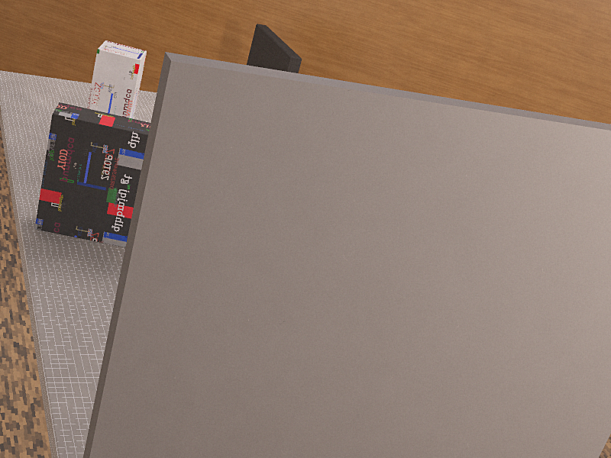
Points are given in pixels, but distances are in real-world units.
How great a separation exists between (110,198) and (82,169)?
6.0 cm

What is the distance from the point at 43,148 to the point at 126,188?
15.04 inches

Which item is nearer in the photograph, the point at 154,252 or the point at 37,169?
the point at 154,252

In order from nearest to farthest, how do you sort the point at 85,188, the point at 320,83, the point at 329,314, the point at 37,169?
the point at 320,83 < the point at 329,314 < the point at 85,188 < the point at 37,169

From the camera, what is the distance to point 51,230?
133.3cm

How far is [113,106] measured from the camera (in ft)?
5.028

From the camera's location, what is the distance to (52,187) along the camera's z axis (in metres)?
1.303

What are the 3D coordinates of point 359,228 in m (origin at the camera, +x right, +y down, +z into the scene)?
(0.044, 0.000, 0.716)

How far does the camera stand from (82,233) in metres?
1.339

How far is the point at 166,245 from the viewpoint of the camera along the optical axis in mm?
661

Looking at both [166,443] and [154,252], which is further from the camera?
[166,443]

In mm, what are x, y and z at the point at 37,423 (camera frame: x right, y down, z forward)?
(-711, 516, 2330)

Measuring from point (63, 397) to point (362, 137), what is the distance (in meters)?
0.530

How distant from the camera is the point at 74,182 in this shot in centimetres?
130.2

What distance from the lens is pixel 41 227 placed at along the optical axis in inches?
52.36

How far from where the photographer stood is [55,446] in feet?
3.064

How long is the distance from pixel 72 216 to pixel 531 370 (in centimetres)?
74.9

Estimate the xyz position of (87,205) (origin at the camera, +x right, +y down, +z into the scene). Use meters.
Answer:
(-0.328, -0.035, 1.320)

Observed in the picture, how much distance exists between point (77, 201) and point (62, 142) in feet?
0.314

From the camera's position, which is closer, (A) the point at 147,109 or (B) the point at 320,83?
(B) the point at 320,83

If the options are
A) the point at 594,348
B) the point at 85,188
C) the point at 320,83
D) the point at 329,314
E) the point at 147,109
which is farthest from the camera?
the point at 147,109

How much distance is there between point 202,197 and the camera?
0.652 meters

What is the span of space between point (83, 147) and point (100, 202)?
9.0 centimetres
